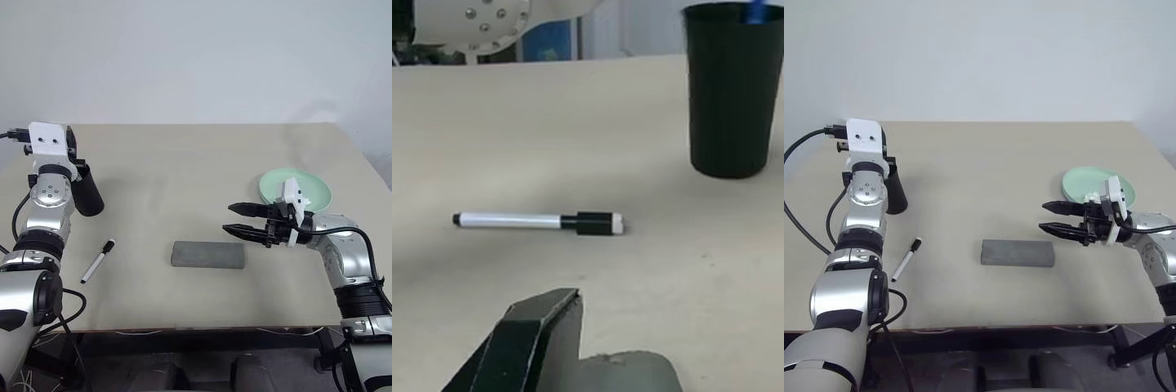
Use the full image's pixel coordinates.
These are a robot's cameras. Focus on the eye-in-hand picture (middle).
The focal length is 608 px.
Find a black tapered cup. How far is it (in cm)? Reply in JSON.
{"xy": [737, 88], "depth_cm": 41.2}
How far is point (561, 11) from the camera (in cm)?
33.8
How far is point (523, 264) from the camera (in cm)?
35.3
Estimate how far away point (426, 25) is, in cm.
30.7
